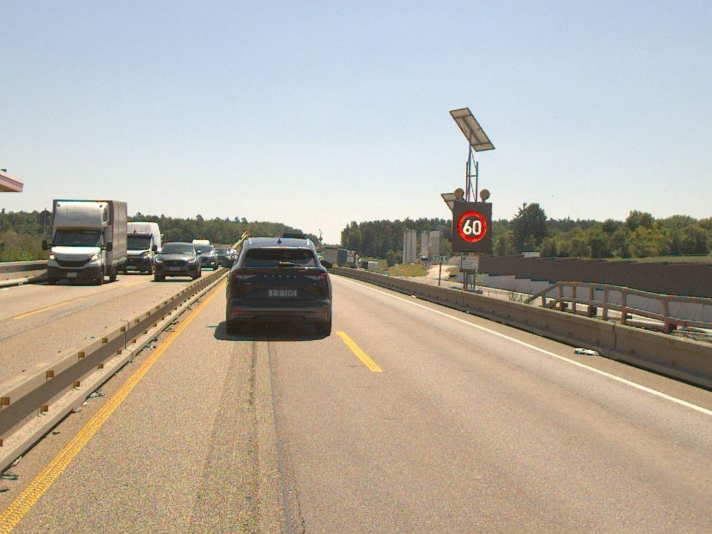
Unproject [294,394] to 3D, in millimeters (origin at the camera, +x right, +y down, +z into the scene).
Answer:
(-635, 1236, 10608)

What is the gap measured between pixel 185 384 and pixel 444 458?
4.30 m

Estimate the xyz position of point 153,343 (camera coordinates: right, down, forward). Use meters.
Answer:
(-3.04, 1.09, 15.51)

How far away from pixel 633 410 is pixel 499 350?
5.53 meters

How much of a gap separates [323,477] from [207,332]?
36.8 ft

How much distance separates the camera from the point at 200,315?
72.4ft

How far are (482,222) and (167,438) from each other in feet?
93.9

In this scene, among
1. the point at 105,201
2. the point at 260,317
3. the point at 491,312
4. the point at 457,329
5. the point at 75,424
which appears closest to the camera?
the point at 75,424

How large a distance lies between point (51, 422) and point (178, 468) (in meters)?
1.64

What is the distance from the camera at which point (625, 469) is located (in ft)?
24.0

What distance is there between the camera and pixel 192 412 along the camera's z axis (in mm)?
9385

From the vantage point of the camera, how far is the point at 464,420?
9.05 metres

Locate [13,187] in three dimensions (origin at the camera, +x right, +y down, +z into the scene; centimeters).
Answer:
(-2134, -468, 6366)

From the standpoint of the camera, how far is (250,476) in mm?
6894

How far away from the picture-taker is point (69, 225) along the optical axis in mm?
39505

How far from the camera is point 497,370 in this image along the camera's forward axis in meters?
13.1

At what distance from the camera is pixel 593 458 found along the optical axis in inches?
304

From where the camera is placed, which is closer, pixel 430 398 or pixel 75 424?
pixel 75 424

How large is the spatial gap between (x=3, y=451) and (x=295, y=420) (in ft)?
9.09

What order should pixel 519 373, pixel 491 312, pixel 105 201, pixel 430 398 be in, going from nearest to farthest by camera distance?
1. pixel 430 398
2. pixel 519 373
3. pixel 491 312
4. pixel 105 201

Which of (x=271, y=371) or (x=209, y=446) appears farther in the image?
(x=271, y=371)

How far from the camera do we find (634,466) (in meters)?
7.51

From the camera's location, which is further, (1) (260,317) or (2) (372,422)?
(1) (260,317)
